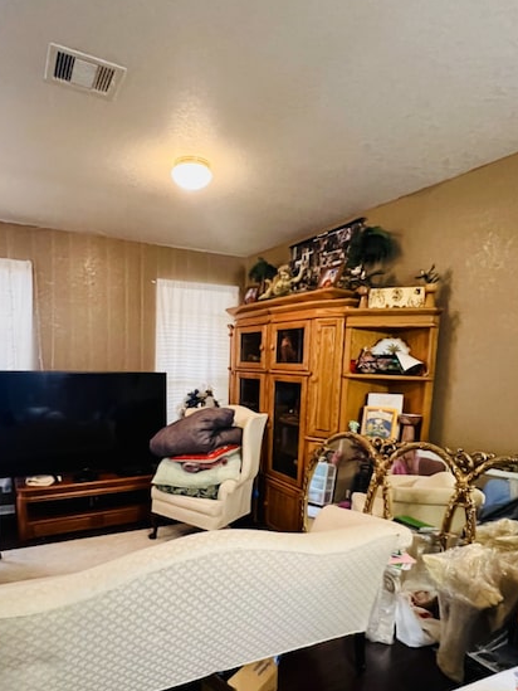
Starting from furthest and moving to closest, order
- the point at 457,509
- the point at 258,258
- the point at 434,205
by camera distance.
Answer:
the point at 258,258 → the point at 434,205 → the point at 457,509

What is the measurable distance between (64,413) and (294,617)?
2.55m

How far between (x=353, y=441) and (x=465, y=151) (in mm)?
1595

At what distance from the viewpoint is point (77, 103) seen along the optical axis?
188cm

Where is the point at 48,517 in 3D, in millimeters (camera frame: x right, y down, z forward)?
(-1621, 1330, 2844)

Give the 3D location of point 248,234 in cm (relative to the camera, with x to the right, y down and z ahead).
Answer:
(-11, -86, 367)

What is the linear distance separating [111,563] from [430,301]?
2176 millimetres

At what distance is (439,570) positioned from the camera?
1.69 m

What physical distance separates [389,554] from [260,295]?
2.57 meters

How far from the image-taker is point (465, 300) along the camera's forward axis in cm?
244

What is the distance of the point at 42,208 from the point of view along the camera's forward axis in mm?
3079

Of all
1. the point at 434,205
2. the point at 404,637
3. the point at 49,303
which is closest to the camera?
the point at 404,637

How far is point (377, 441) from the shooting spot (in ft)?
8.23

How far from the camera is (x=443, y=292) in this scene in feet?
8.43

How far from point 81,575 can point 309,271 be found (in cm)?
283

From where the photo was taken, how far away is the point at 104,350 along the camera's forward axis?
12.1ft

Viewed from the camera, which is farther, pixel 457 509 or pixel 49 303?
pixel 49 303

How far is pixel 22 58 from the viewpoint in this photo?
1.63 metres

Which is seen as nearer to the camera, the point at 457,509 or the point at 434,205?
the point at 457,509

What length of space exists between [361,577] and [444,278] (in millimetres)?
1793

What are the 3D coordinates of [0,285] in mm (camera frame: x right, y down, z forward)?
(-2087, -449, 3299)

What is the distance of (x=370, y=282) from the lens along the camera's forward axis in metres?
2.90
